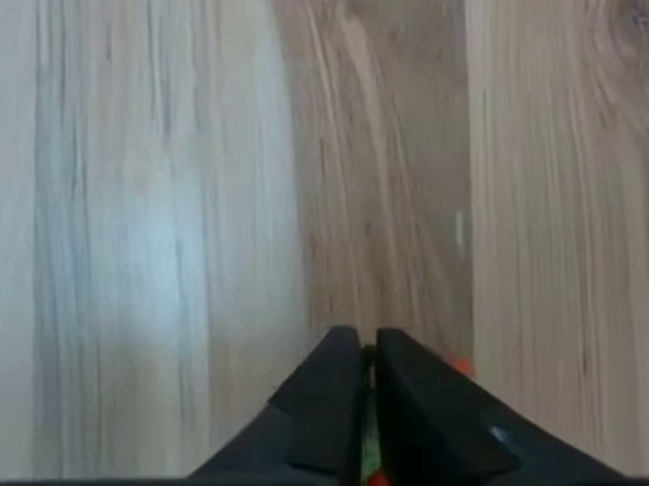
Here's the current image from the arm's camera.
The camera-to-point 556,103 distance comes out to 5.0 inches.
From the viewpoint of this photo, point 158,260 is 4.7 inches away.
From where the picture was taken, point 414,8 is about 4.9 inches away.
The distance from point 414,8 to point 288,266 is 2.3 inches.
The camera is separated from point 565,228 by 4.9 inches.
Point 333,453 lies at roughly 2.5 inches from the camera.
